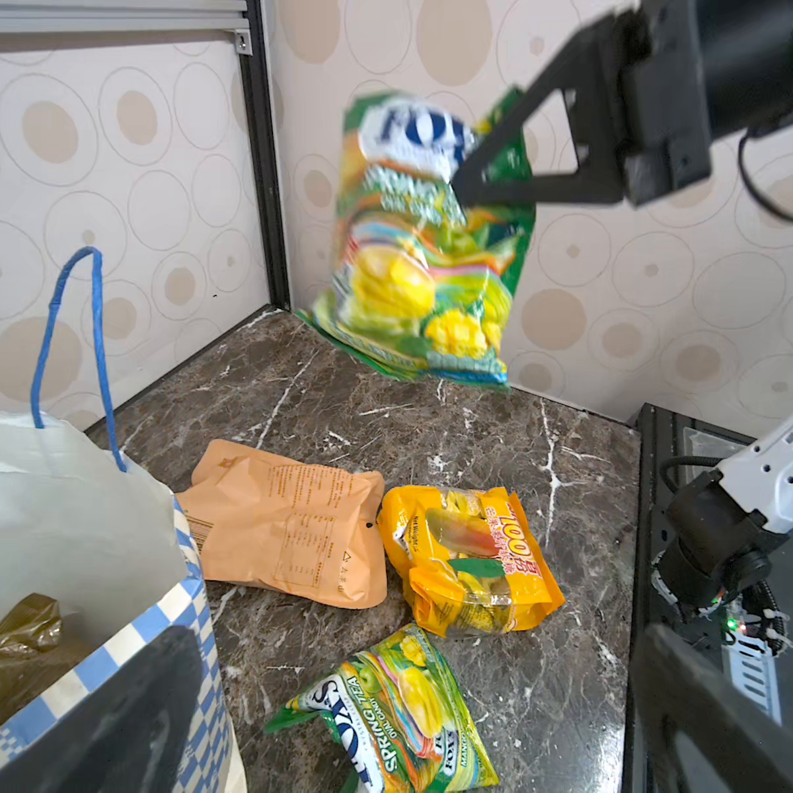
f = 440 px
1. Is the paper bag at 283,519 leftward or rightward of the gripper?
left
2. Is the yellow-orange packet at 464,552 leftward or rightward of the gripper?
right
3. Is the green packet at 389,703 leftward or rightward of the gripper?
left
